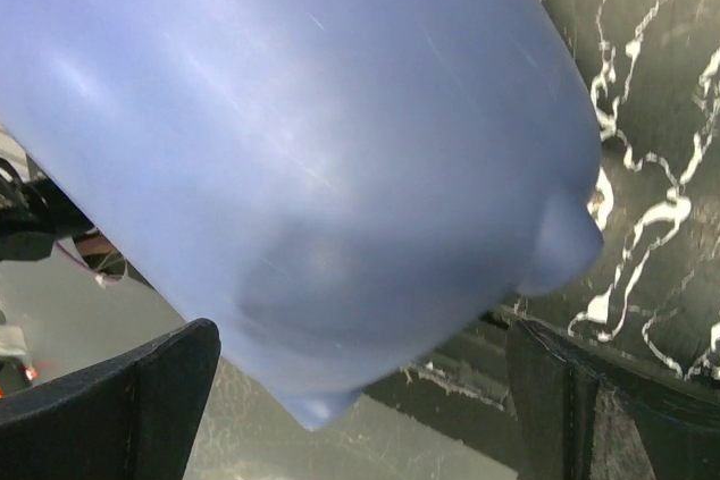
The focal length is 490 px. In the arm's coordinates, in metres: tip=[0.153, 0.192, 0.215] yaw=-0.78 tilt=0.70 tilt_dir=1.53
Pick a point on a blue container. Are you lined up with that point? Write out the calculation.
Blue container: pixel (302, 165)
Spot straight below the gripper: (371, 319)
Gap right in the image ~ -0.016 m
Gap up in the image ~ 0.049 m
Image right, in the arm's axes = (cos(yaw), sin(yaw)) = (cos(-0.78), sin(-0.78)) = (0.711, -0.703)
Image up, in the arm's axes = (-sin(yaw), cos(yaw)) = (0.703, 0.711)
Move = gap right * image right + gap up * image up = -0.016 * (0.711, -0.703) + 0.049 * (0.703, 0.711) = (0.023, 0.046) m
Target = tip + move = (0.153, 0.192) + (0.023, 0.046) = (0.176, 0.238) m
Distance to move = sqrt(0.023**2 + 0.046**2) = 0.051 m
Lined up (within 0.02 m)? 0.051 >= 0.02, so no
